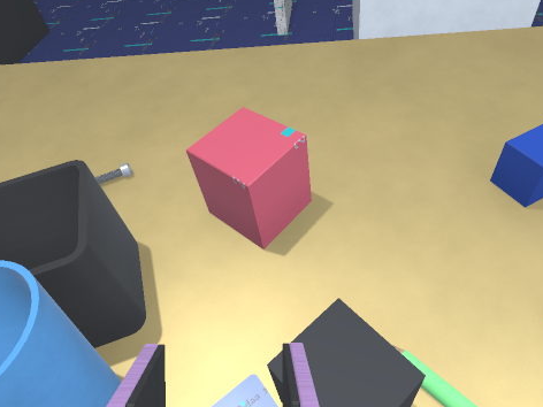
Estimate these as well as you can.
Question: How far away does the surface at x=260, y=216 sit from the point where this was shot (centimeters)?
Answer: Around 27 cm.

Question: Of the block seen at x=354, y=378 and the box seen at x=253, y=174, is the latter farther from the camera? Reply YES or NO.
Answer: YES

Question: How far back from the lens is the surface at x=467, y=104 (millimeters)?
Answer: The surface at x=467, y=104 sits about 379 mm away.

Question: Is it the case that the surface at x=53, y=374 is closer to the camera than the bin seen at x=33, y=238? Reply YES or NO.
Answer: YES

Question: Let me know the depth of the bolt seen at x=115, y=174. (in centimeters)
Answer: 37 cm or so.

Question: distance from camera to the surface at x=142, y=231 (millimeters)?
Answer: Somewhere near 326 mm.

